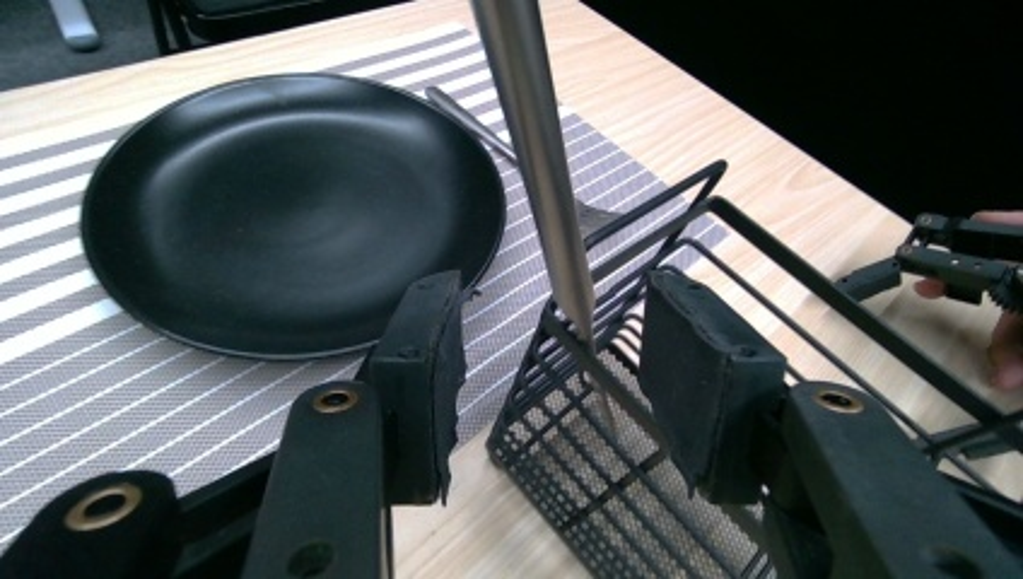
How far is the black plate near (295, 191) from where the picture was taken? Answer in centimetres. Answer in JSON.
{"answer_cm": 30}
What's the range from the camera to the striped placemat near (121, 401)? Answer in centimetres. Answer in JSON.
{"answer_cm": 22}
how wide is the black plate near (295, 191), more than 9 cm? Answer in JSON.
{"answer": true}
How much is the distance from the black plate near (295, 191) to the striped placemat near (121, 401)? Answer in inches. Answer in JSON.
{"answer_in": 5}
